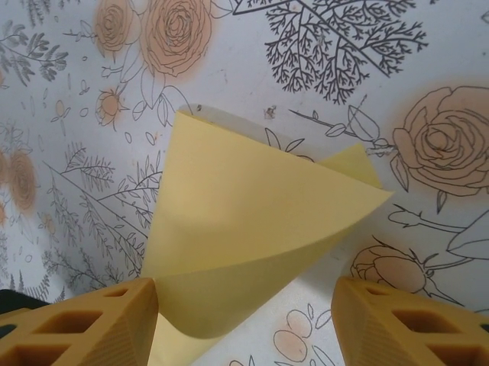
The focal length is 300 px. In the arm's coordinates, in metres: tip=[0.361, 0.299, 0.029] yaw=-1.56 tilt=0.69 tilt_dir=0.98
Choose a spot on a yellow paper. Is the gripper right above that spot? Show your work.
Yellow paper: pixel (248, 213)
Spot straight below the gripper: (256, 285)
Gap right in the image: about -0.006 m
Gap up in the image: about 0.023 m
Image right, in the arm's axes = (cos(yaw), sin(yaw)) = (cos(-1.56), sin(-1.56)) = (0.011, -1.000)
Image up, in the arm's axes = (-sin(yaw), cos(yaw)) = (1.000, 0.011)
Move = gap right * image right + gap up * image up = -0.006 * (0.011, -1.000) + 0.023 * (1.000, 0.011) = (0.023, 0.006) m
Target = tip + move = (0.361, 0.299) + (0.023, 0.006) = (0.384, 0.305) m
Length of the move = sqrt(0.023^2 + 0.006^2) = 0.024 m
Lined up (within 0.02 m)? 0.024 >= 0.02, so no
